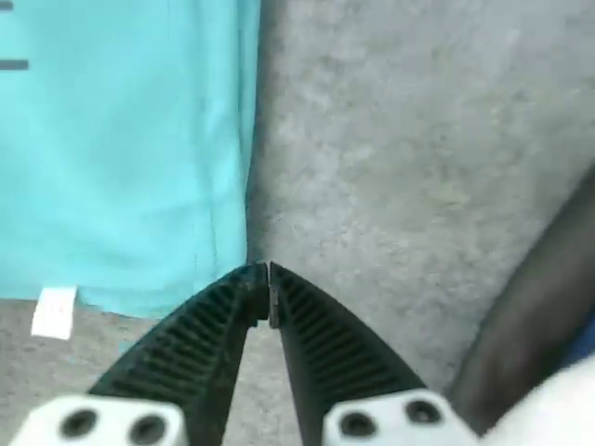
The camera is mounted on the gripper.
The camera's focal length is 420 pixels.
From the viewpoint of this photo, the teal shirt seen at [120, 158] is 152 mm away.
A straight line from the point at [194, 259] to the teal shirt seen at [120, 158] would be 48 mm long.
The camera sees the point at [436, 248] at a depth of 163 mm.
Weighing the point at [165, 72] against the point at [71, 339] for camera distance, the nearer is the point at [165, 72].
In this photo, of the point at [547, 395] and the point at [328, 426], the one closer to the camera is the point at [328, 426].
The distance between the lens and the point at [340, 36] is 130 mm.
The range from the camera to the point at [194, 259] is 170 mm.
